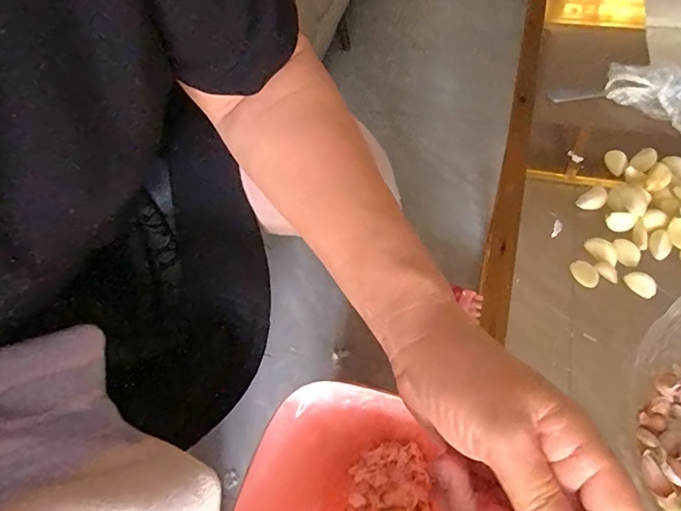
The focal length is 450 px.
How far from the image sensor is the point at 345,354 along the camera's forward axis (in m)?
0.760

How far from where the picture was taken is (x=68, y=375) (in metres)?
0.390

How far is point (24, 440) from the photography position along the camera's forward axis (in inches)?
13.04

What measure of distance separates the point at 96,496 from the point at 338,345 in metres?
0.476

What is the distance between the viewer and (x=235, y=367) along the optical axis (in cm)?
45.1

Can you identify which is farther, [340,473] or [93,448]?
[340,473]

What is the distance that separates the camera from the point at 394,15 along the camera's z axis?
49.98 inches

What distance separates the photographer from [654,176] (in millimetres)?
340

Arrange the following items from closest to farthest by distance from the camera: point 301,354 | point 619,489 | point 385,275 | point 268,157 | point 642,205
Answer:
point 619,489 < point 385,275 < point 268,157 < point 642,205 < point 301,354

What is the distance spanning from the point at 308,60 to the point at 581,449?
27.6cm

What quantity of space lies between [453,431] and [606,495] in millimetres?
69

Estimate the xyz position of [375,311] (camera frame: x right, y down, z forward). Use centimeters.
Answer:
(2.0, 3.0, 24.7)

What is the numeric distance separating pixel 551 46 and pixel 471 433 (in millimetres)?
685

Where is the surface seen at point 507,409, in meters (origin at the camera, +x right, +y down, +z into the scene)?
(0.071, 0.065, 0.185)

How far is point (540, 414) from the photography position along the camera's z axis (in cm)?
18.6

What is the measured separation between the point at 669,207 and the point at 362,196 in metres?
0.272

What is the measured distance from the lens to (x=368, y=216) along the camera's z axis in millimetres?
254

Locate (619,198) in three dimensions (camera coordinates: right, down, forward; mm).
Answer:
(235, -48, 351)

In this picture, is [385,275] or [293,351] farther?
[293,351]

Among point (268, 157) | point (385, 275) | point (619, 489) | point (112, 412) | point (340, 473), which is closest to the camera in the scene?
point (619, 489)

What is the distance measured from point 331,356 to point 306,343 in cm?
5.4

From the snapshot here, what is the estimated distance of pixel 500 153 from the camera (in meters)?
0.915

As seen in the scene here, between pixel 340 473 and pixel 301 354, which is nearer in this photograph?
pixel 340 473
